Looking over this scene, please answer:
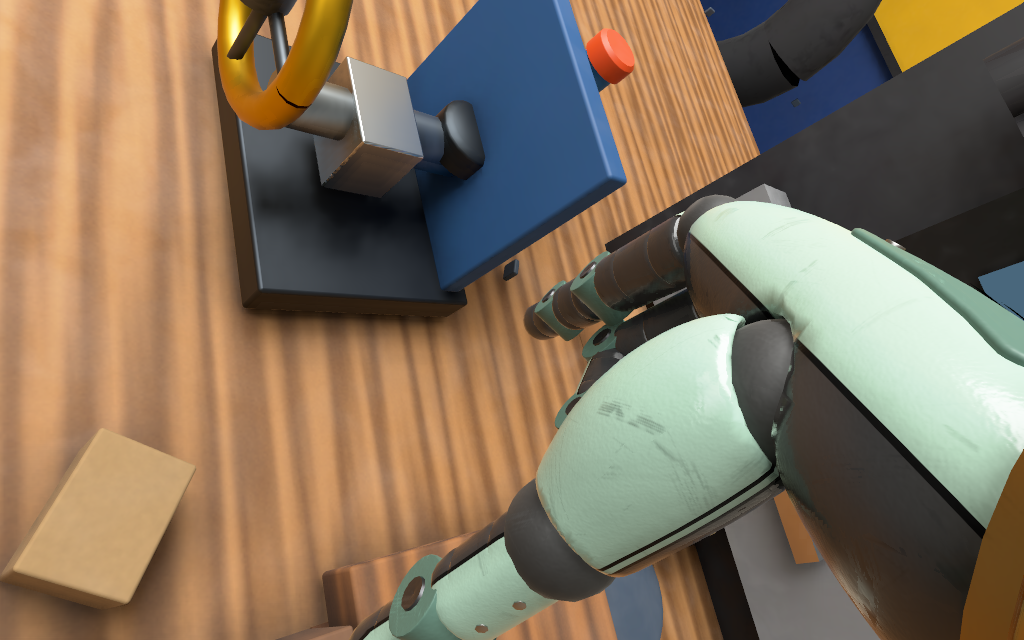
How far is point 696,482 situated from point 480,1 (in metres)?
0.50

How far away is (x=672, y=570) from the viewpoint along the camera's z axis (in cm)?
64.3

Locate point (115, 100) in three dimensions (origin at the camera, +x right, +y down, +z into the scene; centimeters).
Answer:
(-27.0, -15.0, 42.8)

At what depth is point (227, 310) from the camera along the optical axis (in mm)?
427

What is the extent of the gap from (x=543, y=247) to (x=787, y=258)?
617 mm

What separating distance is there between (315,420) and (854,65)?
11.695 ft

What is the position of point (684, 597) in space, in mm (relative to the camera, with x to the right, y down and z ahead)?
(176, 283, 640)

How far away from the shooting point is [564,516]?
86 millimetres

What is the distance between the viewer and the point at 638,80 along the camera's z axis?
1.04 metres

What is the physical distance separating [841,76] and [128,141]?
11.720 feet

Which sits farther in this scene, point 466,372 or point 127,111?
point 466,372

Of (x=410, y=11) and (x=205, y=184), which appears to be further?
(x=410, y=11)

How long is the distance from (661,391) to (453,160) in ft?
1.40

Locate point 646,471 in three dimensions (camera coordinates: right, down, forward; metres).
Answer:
(0.017, 0.019, 0.078)

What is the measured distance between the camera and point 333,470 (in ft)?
1.43

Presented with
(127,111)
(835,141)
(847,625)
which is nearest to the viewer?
(127,111)

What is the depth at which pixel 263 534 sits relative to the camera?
15.38 inches

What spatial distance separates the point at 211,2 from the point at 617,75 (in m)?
0.35

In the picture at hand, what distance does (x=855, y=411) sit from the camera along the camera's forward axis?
6.1 cm

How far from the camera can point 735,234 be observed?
96mm

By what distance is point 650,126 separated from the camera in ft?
3.31

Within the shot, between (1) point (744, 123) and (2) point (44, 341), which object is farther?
(1) point (744, 123)

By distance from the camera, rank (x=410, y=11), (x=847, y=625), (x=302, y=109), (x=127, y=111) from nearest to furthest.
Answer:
1. (x=302, y=109)
2. (x=127, y=111)
3. (x=847, y=625)
4. (x=410, y=11)
